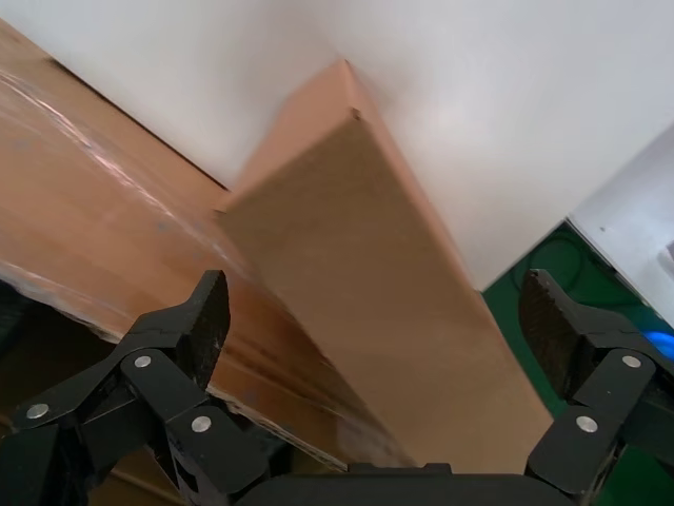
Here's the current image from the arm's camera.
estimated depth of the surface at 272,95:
327 mm
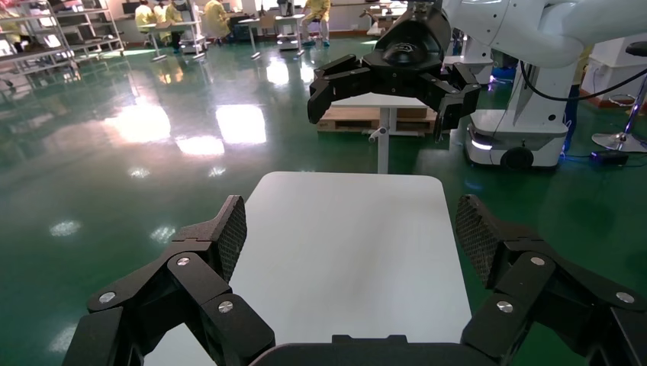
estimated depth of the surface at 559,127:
2644 mm
